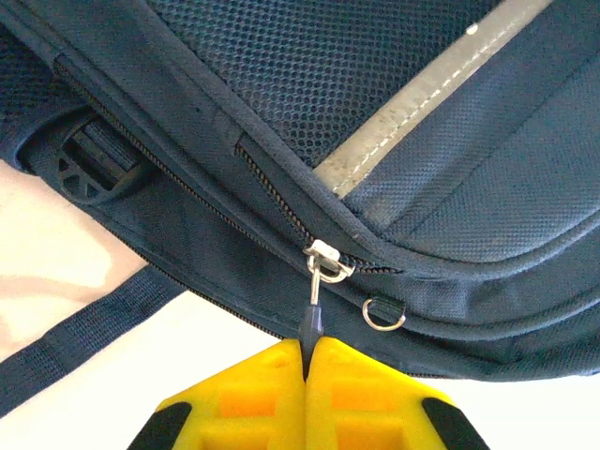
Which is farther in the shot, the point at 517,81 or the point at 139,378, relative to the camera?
the point at 139,378

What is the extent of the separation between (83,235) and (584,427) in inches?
12.43

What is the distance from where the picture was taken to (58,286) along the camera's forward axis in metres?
0.20

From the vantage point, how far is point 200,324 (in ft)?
0.67

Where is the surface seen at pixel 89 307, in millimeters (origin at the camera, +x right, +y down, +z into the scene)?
(-112, 44, 193)

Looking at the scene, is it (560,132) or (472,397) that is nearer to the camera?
(560,132)

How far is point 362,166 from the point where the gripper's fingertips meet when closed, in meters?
0.05

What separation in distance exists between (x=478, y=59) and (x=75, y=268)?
8.28 inches

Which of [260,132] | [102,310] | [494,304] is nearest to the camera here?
[260,132]

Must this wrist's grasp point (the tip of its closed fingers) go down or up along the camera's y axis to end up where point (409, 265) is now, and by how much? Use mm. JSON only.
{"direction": "up", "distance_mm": 23}

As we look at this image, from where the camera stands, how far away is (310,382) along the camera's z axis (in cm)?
7.0

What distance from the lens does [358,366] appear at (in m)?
0.08

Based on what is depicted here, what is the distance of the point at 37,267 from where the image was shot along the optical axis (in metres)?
0.20

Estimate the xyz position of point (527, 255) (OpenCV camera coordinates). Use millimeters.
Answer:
(70, 10, 113)

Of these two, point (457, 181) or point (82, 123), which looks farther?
point (82, 123)

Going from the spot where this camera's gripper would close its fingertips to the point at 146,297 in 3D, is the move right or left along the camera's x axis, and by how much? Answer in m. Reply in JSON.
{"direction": "left", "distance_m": 0.084}

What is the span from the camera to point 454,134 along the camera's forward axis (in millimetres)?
107

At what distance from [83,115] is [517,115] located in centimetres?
15.7

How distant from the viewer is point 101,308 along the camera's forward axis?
194mm

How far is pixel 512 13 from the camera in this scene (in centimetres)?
11.4

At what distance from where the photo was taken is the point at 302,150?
0.333ft

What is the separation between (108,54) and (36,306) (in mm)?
156

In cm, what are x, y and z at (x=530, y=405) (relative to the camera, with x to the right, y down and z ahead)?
(14.0, 11.0, 22.2)

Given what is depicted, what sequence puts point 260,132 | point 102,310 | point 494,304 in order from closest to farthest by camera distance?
point 260,132 → point 494,304 → point 102,310

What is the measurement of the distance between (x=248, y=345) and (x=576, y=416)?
0.672 ft

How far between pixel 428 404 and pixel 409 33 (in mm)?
101

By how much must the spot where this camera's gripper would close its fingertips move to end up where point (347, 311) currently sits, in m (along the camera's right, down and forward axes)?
(0.017, 0.000, 0.052)
